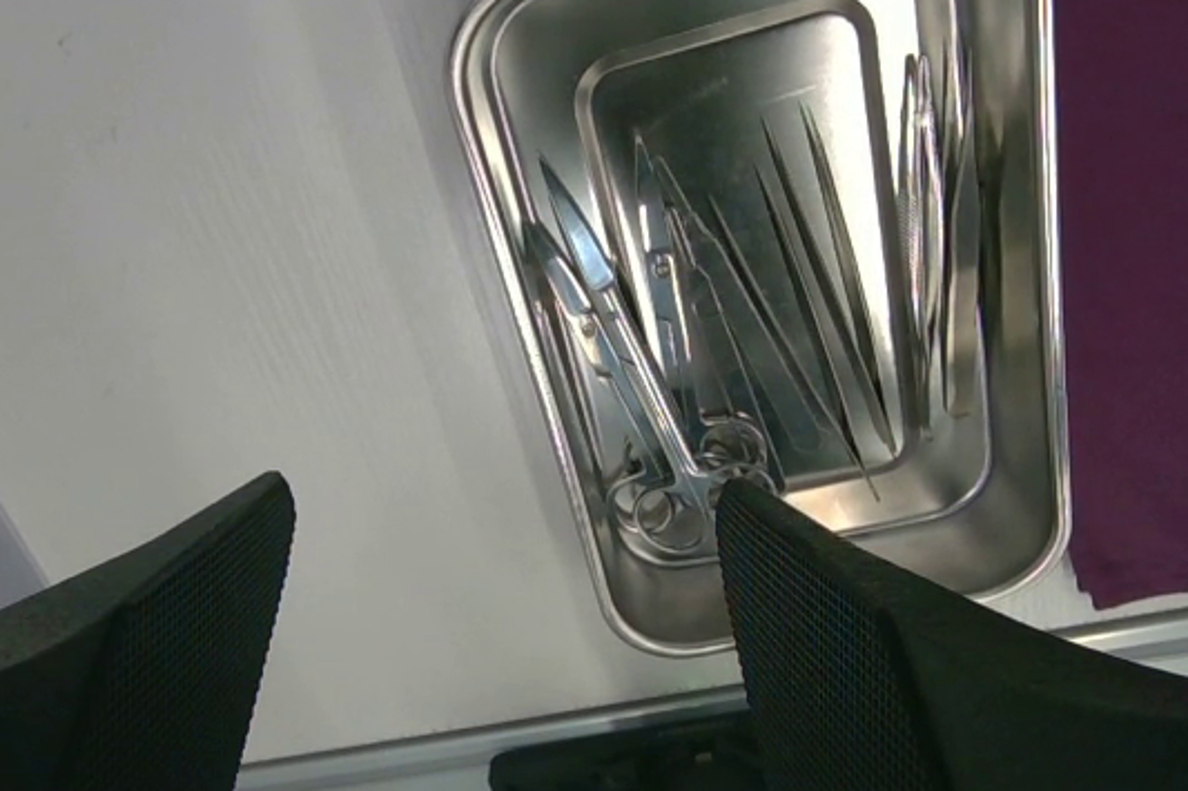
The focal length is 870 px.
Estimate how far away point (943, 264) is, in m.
0.289
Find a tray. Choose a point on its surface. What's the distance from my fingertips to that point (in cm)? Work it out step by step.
Where the fingertips would meet: pixel (502, 489), depth ≈ 14.9 cm
Tray: pixel (551, 18), depth ≈ 26.9 cm
Forward = object depth - fingertip depth = 26.9 - 14.9 = 12.0 cm
Right of the fingertips ≈ 1.4 cm
Down from the fingertips ≈ -12.9 cm
Distance = √(forward² + right² + down²) = √(12.0² + 1.4² + (-12.9)²) = 17.7 cm
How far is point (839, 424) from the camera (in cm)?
31.9
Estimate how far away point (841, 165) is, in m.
0.281
